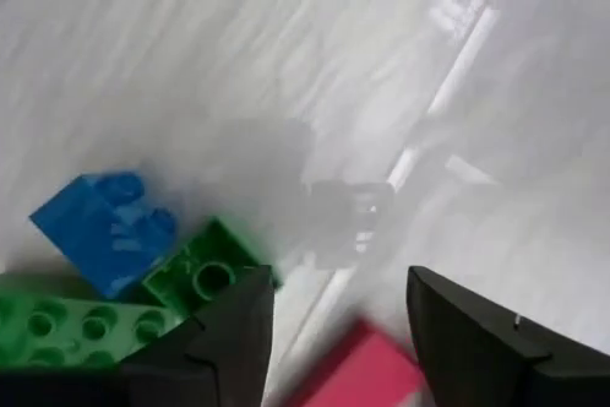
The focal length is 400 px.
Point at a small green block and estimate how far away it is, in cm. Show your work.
Location: (203, 269)
Edges: (162, 305), (239, 239)
Apparent size = sqrt((239 - 162)^2 + (305 - 239)^2) = 101 px
True size ≈ 3.3 cm
Depth = focal length * true size / apparent size = 400 * 3.3 / 101 = 13.1 cm
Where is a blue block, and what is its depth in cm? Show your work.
Location: (108, 231)
Edges: (71, 183), (148, 270)
Apparent size = sqrt((148 - 71)^2 + (270 - 183)^2) = 116 px
True size ≈ 3.4 cm
Depth = focal length * true size / apparent size = 400 * 3.4 / 116 = 11.7 cm
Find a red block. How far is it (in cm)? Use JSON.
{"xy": [366, 375], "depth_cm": 14.7}
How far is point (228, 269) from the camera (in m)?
0.130
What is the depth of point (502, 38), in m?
0.148
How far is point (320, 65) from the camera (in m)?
0.142
